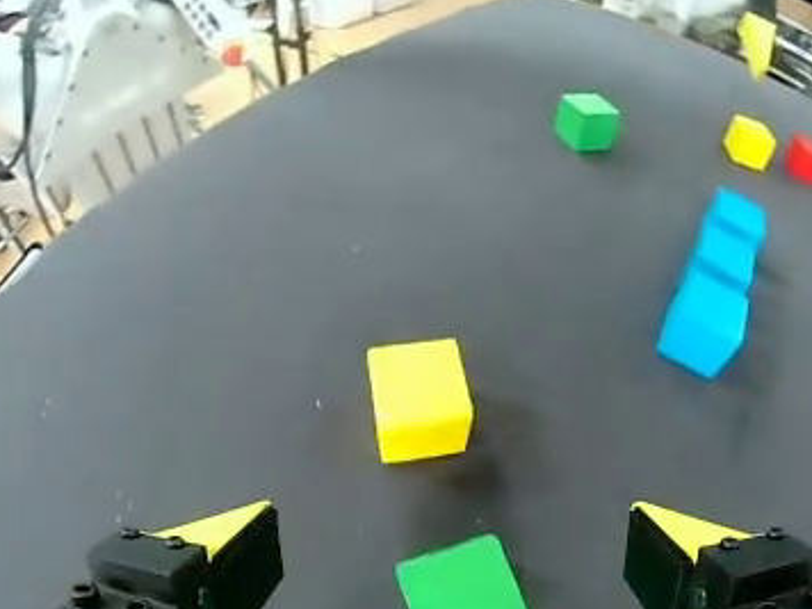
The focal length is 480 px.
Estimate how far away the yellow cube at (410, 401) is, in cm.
14.8
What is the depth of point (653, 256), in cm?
24.3
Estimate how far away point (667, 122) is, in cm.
35.2
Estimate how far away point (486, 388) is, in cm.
18.7
